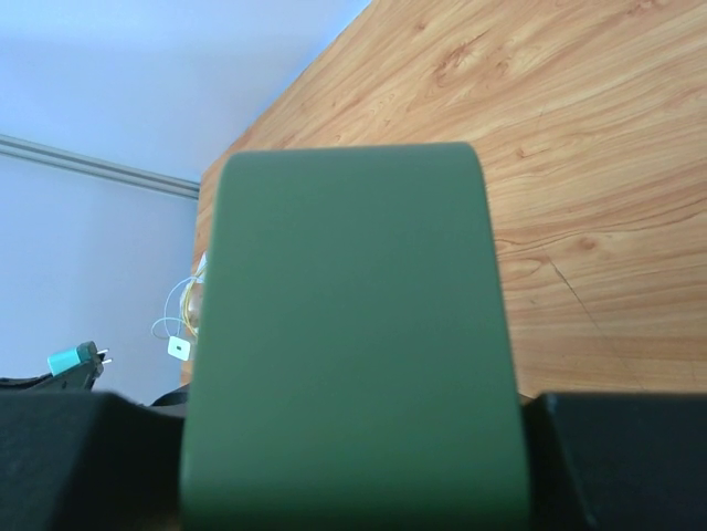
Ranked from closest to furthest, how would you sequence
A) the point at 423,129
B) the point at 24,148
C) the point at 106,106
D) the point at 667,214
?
the point at 667,214 < the point at 423,129 < the point at 106,106 < the point at 24,148

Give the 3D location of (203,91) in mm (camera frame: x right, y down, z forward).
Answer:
(-232, -275, 680)

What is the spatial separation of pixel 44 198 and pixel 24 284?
0.178 m

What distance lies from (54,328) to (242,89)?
1.940 feet

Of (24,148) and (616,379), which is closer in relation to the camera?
(616,379)

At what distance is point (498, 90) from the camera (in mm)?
322

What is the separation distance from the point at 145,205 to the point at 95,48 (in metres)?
0.428

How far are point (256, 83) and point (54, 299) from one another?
0.587 metres

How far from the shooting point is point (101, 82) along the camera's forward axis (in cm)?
65.9

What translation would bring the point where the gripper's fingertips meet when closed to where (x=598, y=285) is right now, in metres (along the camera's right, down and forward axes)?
(0.143, -0.008, 0.093)

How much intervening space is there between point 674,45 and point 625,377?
7.09 inches

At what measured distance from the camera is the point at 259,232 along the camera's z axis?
48 millimetres

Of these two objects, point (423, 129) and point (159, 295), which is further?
point (159, 295)

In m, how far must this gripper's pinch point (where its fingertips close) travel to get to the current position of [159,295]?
0.902

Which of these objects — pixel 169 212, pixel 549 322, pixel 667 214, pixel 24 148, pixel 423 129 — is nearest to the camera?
pixel 667 214

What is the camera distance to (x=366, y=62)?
1.578 feet

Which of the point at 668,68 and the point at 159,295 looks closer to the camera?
the point at 668,68

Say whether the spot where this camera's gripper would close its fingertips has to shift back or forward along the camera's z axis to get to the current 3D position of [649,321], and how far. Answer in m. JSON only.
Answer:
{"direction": "forward", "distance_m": 0.070}

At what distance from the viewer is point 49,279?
836 millimetres

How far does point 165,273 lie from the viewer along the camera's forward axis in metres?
0.962

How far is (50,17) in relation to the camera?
538 mm

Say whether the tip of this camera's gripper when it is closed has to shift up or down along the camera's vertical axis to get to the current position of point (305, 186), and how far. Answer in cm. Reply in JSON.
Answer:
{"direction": "up", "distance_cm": 2.9}

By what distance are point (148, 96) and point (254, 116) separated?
0.565 ft

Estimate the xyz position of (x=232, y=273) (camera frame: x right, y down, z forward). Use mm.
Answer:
(-13, 1, 46)

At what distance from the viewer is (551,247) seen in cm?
26.9

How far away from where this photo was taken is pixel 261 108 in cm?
72.4

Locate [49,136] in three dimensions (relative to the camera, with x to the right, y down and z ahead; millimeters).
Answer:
(-577, -244, 814)
